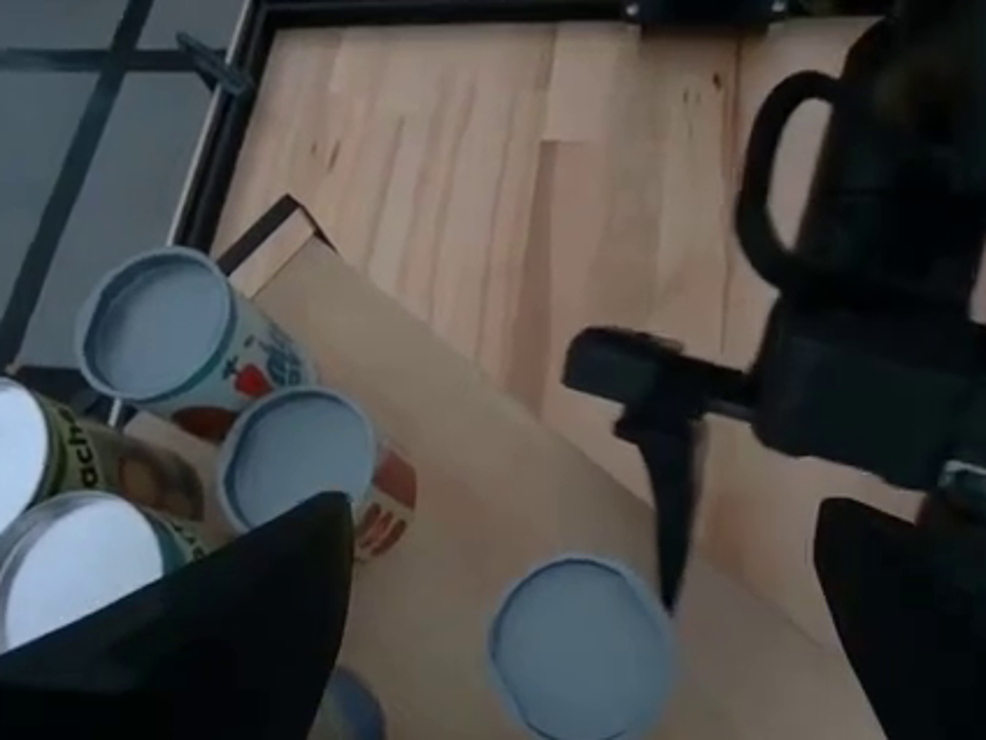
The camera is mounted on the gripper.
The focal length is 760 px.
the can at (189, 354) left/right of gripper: left
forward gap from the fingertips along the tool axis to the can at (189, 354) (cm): 17.2
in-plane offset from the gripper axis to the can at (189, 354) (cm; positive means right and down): [-13.9, 2.2]
